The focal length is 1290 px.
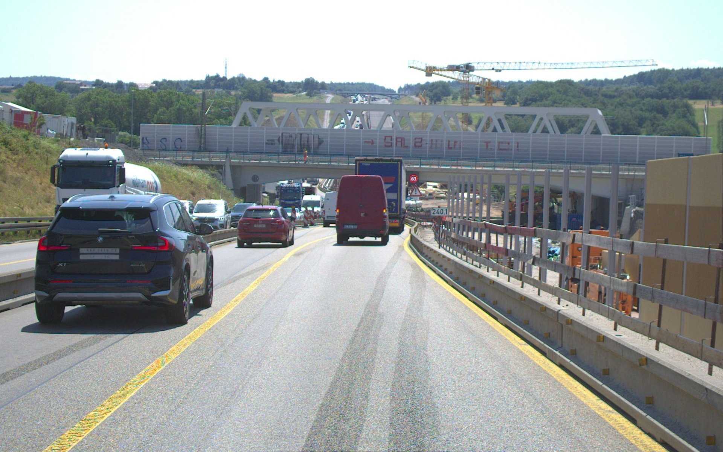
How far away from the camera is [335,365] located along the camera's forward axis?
12.4 meters

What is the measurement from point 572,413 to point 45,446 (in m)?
3.88

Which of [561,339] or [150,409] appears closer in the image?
[150,409]

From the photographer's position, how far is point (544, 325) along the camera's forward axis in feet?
47.3

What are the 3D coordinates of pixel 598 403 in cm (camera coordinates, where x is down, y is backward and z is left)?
(142, -1013, -188)

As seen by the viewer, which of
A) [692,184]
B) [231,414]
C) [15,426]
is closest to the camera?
[15,426]

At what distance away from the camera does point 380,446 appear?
8.15 m

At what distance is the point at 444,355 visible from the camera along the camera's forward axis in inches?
526

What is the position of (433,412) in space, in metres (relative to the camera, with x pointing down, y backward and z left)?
(1.41, -9.58, -0.55)

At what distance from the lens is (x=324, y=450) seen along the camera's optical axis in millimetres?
8103

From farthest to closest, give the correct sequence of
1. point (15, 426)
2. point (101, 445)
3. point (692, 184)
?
point (692, 184), point (15, 426), point (101, 445)

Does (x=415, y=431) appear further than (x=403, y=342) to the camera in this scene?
No

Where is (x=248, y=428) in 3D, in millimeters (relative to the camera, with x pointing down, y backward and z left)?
(1410, -8853, 760)

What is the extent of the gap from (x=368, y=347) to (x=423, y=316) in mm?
4061

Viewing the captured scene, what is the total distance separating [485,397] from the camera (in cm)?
1038

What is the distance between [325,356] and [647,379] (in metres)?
4.50

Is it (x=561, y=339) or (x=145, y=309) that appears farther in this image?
(x=145, y=309)

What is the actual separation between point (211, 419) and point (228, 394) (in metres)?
1.10

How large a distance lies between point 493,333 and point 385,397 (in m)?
5.63

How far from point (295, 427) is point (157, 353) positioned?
4.64 metres

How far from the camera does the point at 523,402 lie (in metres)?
10.2

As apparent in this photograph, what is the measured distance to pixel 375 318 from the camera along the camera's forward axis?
17573 mm

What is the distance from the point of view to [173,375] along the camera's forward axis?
1146cm
